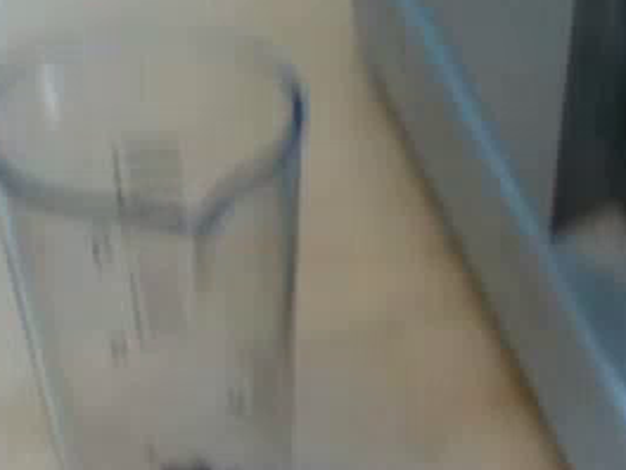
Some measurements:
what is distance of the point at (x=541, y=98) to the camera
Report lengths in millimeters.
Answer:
From the lens, the point at (x=541, y=98) is about 304 millimeters away.
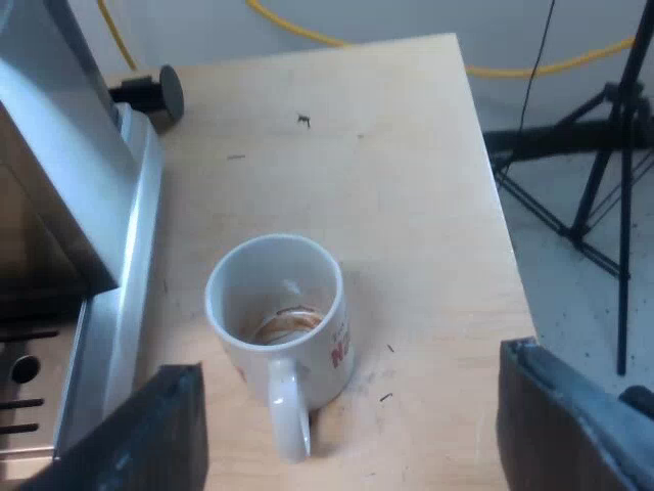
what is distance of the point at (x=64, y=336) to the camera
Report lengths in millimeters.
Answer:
From the lens, the point at (x=64, y=336) is about 403 millimeters away.
